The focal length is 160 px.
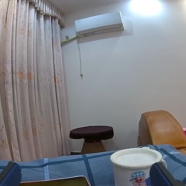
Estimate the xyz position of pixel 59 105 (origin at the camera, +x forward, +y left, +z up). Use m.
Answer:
(2.414, 0.530, -0.197)

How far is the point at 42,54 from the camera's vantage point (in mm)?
2136

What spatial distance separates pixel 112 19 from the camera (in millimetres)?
2348

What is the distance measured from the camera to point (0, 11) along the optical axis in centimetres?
132.4

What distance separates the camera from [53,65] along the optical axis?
2372mm

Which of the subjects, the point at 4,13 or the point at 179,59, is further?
the point at 179,59

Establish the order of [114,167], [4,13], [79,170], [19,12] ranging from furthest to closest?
[19,12] → [4,13] → [79,170] → [114,167]

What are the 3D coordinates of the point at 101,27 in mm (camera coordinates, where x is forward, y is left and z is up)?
(2425, -145, 1092)

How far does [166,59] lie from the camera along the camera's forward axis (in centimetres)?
224.5

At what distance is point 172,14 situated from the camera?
221.1 cm

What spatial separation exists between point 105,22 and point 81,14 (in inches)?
24.52

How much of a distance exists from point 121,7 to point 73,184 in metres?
2.88

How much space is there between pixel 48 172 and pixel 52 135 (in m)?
1.91

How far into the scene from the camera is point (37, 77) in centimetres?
203.1

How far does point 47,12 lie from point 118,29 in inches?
46.44

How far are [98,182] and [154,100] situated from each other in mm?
2206

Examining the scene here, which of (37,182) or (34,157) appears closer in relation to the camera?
(37,182)

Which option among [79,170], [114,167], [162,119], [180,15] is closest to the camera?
[114,167]

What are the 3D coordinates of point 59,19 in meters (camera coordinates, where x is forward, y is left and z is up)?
(2.617, 0.586, 1.379)

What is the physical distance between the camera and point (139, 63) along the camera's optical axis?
2384mm

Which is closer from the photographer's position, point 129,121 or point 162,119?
point 162,119

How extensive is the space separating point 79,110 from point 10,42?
161.7cm

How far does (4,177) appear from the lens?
0.245 feet
